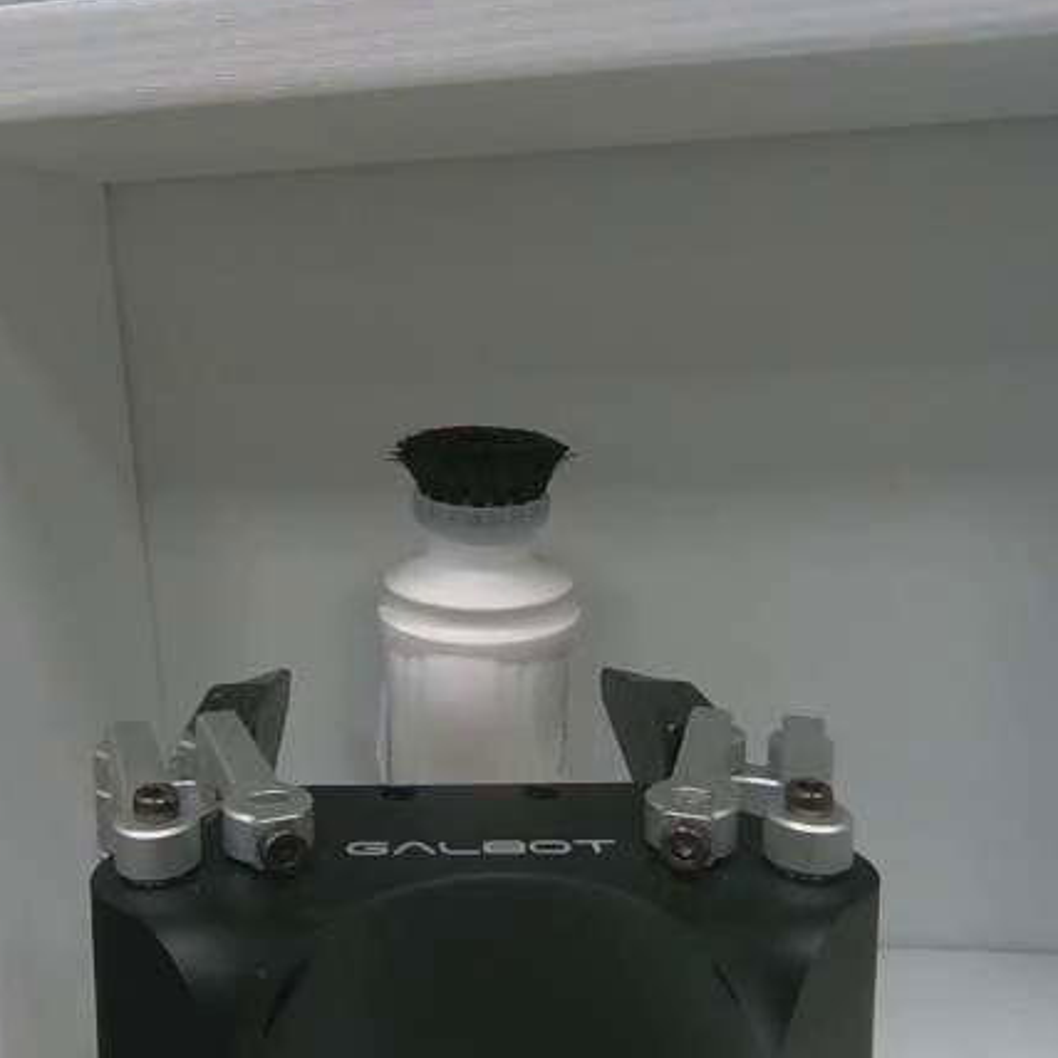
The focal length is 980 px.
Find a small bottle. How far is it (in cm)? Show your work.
Position in the image: (479, 618)
Edge pixels: (380, 606), (575, 603)
Apparent size = √((575 − 380)² + (606 − 603)²) = 195 px
True size ≈ 3.8 cm
Depth = focal length × true size / apparent size = 980 × 3.8 / 195 = 19.1 cm
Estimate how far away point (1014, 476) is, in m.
0.226
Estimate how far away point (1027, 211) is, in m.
0.214
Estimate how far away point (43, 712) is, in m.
0.192
